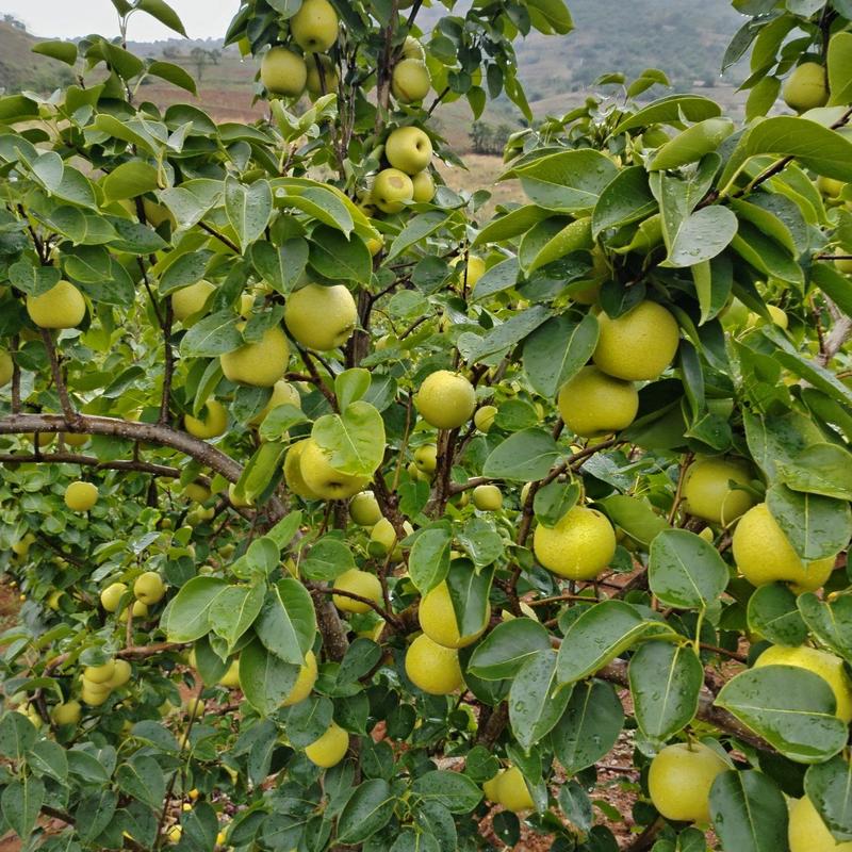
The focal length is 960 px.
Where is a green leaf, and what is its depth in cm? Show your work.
Pixel: (602, 638)
Edge pixels: (557, 665), (640, 616)
Span in the image = √((640 - 557)² + (665 - 616)²) = 96 px
Real span ≈ 7.7 cm
Distance = focal length × real span / span in the image = 960 × 7.7 / 96 = 77.0 cm
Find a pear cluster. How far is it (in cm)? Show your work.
Pixel: (619, 370)
Edge pixels: (574, 432), (665, 308)
Span in the image = √((665 - 574)² + (432 - 308)²) = 154 px
Real span ≈ 13.3 cm
Distance = focal length × real span / span in the image = 960 × 13.3 / 154 = 82.9 cm
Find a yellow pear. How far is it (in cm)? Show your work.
Pixel: (773, 554)
Edge pixels: (736, 528), (819, 586)
Span in the image = √((819 - 736)² + (586 - 528)²) = 101 px
Real span ≈ 8.3 cm
Distance = focal length × real span / span in the image = 960 × 8.3 / 101 = 78.9 cm
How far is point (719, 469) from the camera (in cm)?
89.7
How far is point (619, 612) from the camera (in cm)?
79.0
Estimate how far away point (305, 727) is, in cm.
110.8
